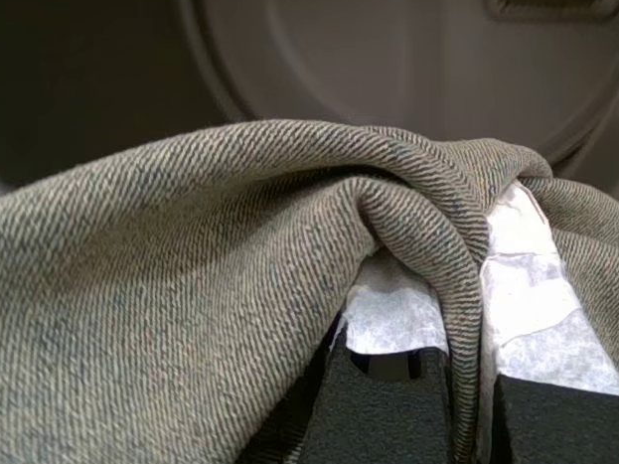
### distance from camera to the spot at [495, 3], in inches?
Around 30.1 inches

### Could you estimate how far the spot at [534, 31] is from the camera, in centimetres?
Around 75.3 centimetres

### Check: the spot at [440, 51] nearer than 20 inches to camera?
No

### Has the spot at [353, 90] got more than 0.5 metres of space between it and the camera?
Yes

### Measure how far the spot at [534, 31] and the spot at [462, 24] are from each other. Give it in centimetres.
Around 8.9 centimetres

